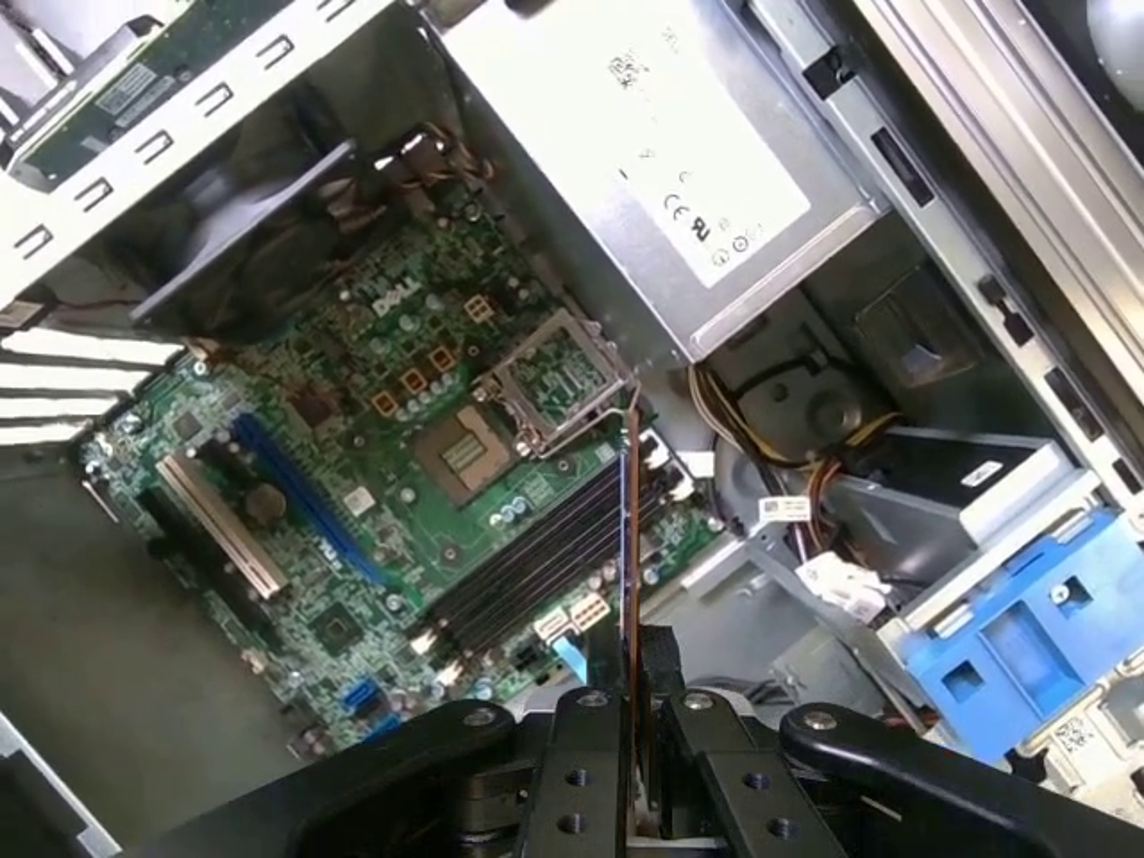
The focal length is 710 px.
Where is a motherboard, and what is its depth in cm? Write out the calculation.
Location: (379, 487)
Endpoints: (225, 631), (600, 336)
Size in the image = sqrt((600 - 225)^2 + (631 - 336)^2) = 477 px
Real size ≈ 24.8 cm
Depth = focal length * real size / size in the image = 710 * 24.8 / 477 = 36.9 cm
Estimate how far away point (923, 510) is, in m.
0.252
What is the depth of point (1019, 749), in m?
0.231
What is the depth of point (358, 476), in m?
0.365
